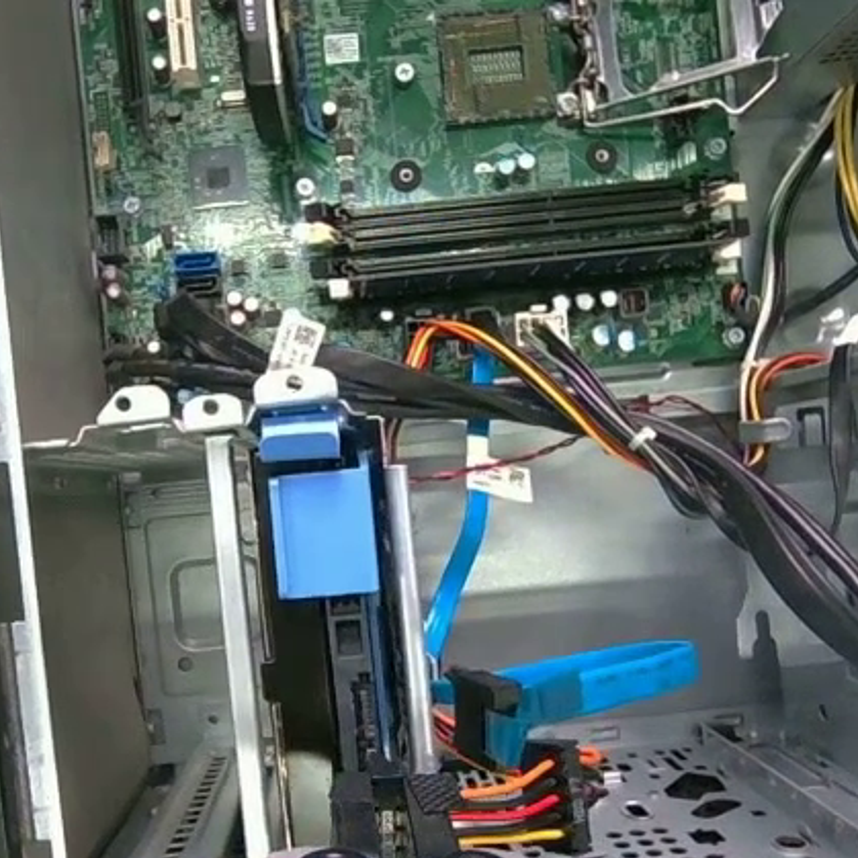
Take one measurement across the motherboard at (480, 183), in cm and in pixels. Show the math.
True size ~ 23.9 cm
Edge pixels: (91, 183), (734, 183)
Size in the image = 734 - 91 = 643 px
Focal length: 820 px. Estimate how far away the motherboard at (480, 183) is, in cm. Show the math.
Depth = focal length * true size / size in the image = 820 * 23.9 / 643 = 30.5 cm
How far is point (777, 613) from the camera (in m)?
0.267
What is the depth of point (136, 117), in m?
0.307
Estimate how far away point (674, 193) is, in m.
0.299
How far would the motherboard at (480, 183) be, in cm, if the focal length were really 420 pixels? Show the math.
Depth = focal length * true size / size in the image = 420 * 23.9 / 643 = 15.6 cm
